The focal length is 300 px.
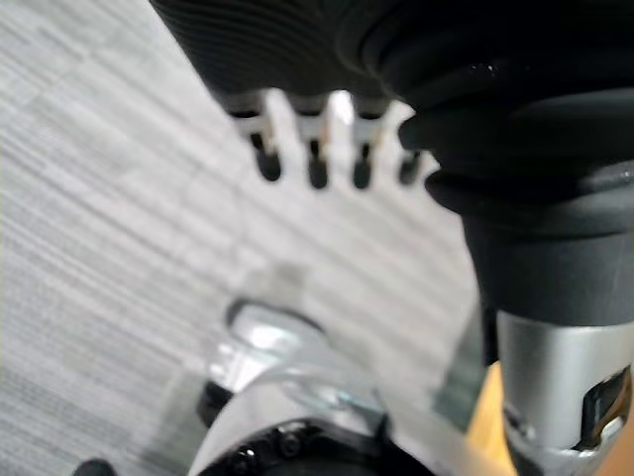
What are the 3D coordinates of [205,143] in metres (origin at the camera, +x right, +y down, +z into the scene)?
(-0.223, -0.190, 0.553)

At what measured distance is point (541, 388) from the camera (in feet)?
0.288

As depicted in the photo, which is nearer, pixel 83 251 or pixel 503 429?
pixel 503 429

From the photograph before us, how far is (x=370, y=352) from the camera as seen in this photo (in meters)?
0.584

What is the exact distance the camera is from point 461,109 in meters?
0.054

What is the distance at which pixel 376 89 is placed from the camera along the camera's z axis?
88 millimetres

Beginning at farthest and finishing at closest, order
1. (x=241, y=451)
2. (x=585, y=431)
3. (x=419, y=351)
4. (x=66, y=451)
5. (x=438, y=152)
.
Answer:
(x=419, y=351) → (x=66, y=451) → (x=241, y=451) → (x=585, y=431) → (x=438, y=152)

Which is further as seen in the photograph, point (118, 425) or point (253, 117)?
point (118, 425)

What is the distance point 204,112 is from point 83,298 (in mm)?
374

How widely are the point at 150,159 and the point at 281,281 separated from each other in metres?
0.309

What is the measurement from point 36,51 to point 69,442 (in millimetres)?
601

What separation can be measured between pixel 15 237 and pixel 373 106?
1.870 ft

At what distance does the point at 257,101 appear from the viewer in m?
0.097

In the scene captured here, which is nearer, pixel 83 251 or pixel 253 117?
pixel 253 117

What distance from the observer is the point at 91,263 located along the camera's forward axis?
0.462 meters

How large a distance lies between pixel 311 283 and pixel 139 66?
0.497m

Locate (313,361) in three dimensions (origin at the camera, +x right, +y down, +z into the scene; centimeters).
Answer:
(-1.2, 10.7, 27.8)

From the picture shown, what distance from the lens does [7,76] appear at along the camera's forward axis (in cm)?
45.2

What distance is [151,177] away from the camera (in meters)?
0.510

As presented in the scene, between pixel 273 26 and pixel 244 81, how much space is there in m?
0.022

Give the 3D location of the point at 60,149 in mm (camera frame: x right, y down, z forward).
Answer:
(-417, -152, 470)

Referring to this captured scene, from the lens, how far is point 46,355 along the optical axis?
16.51 inches

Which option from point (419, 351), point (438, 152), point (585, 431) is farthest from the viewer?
point (419, 351)
